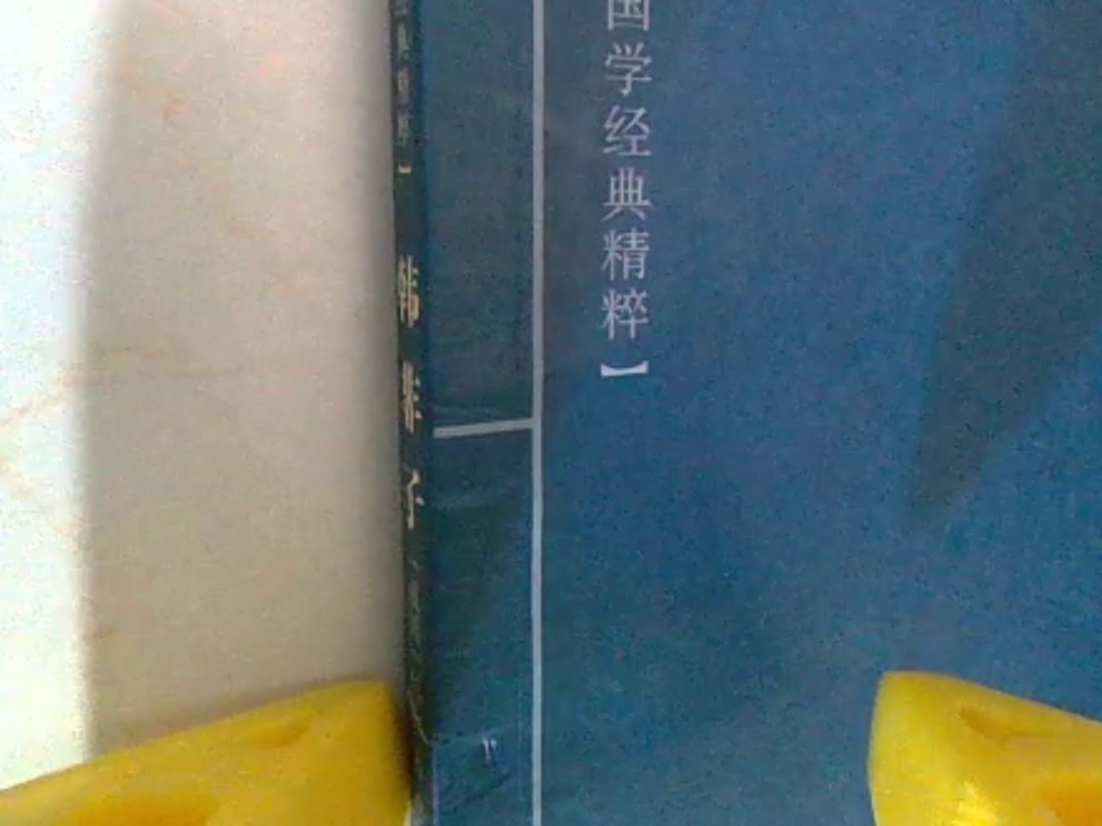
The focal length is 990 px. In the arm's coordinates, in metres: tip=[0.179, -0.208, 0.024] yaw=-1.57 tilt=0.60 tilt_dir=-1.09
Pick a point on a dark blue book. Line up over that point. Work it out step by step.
Dark blue book: at (905, 171)
Going straight down, the gripper lands at: (631, 725)
Offset right in the image: about 0.028 m
Offset up in the image: about 0.051 m
Image right, in the arm's axes = (cos(yaw), sin(yaw)) = (cos(-1.57), sin(-1.57)) = (0.001, -1.000)
Image up, in the arm's axes = (-sin(yaw), cos(yaw)) = (1.000, 0.001)
Move = offset right * image right + offset up * image up = 0.028 * (0.001, -1.000) + 0.051 * (1.000, 0.001) = (0.051, -0.028) m
New position = tip + move = (0.179, -0.208) + (0.051, -0.028) = (0.230, -0.236) m
Distance to move = sqrt(0.051^2 + (-0.028)^2) = 0.058 m
Lined up already (within 0.02 m)? 0.058 >= 0.02, so no
